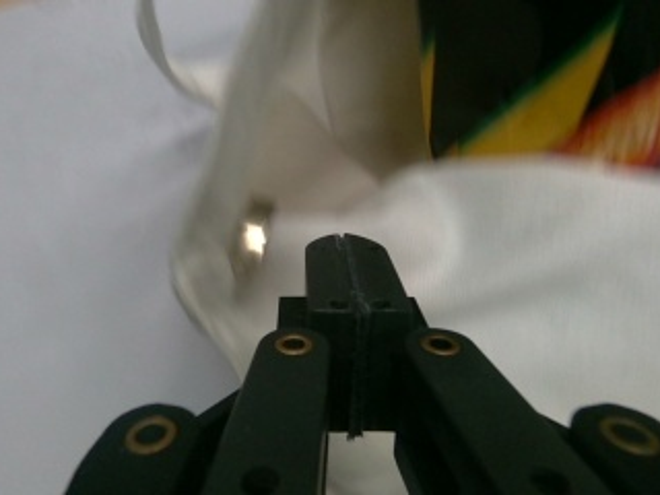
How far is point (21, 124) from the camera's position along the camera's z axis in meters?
0.221

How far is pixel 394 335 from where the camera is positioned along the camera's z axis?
80 mm

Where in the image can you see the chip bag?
[580,83]

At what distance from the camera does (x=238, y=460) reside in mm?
51

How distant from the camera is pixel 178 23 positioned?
0.266m

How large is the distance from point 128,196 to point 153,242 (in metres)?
0.029

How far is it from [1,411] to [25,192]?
0.101 m

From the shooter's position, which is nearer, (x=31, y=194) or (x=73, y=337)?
(x=73, y=337)

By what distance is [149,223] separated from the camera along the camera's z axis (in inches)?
7.42

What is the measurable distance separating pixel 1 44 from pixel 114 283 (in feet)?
0.655

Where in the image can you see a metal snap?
(250,236)

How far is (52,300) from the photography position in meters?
0.169

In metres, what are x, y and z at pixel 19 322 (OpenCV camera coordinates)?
(-0.120, 0.029, 0.164)

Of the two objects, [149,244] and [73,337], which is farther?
[149,244]

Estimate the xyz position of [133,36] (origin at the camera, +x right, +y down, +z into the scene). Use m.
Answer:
(-0.119, -0.127, 0.260)

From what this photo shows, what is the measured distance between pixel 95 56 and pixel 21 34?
0.062 m

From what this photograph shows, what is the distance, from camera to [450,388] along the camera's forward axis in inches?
2.49

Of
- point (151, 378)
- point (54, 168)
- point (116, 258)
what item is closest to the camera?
point (151, 378)

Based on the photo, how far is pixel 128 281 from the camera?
17.4 centimetres
